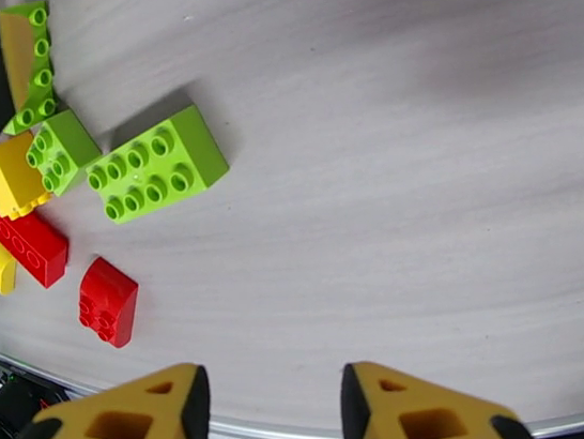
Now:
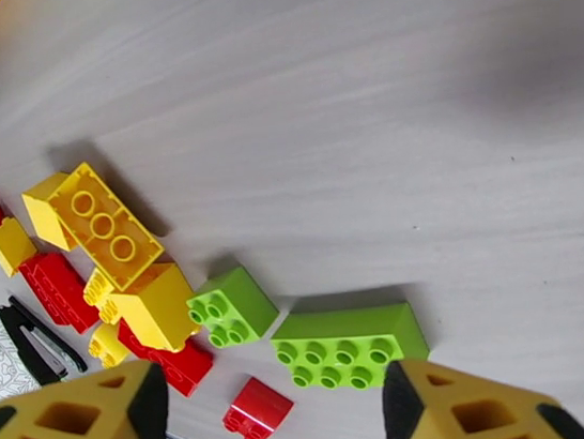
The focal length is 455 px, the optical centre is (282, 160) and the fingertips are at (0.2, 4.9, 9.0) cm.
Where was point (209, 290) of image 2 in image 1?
[39, 127]
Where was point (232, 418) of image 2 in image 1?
[83, 307]
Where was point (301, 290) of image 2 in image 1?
[113, 121]
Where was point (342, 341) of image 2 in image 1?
[133, 143]
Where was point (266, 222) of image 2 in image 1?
[82, 54]
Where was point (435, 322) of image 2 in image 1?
[224, 125]
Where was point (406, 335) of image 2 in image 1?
[192, 135]
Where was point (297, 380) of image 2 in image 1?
[109, 210]
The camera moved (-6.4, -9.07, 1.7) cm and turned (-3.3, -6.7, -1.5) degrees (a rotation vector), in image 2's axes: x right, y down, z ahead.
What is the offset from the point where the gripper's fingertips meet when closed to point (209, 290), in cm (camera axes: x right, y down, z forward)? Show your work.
In image 1: (39, 127)
Lens distortion: small
With the camera's turn undone = (39, 127) rotated by (3.3, 6.7, 1.5) degrees = (104, 98)
Shift in y = 98 - 290 = -192 px
Pixels from centre = 98 - 160 = -62 px
Depth = (focal length · move down - pixels from centre · move ahead) / shift = (455 · (-9.07) - (-62) · 1.7) / (-192) = (-4126.85 - (-105.4)) / (-192) = -4021.45 / (-192) = 20.9 cm
Right of the camera ≈ -3.5 cm
Down from the camera ≈ 6.2 cm
Offset = (right, down, depth) - fingertips = (-3.5, 6.2, 20.9) - (0.2, 4.9, 9.0) = (-3.7, 1.3, 11.9) cm
Between the fingers? no
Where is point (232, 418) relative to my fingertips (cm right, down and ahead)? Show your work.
In image 1: (83, 307)
Lens distortion: too large to triangulate
Depth ≈ 24.8 cm
Right of the camera ≈ -3.1 cm
Down from the camera ≈ 16.1 cm
Offset = (right, down, depth) - fingertips = (-3.1, 16.1, 24.8) - (0.2, 4.9, 9.0) = (-3.3, 11.2, 15.8) cm
Between the fingers? no
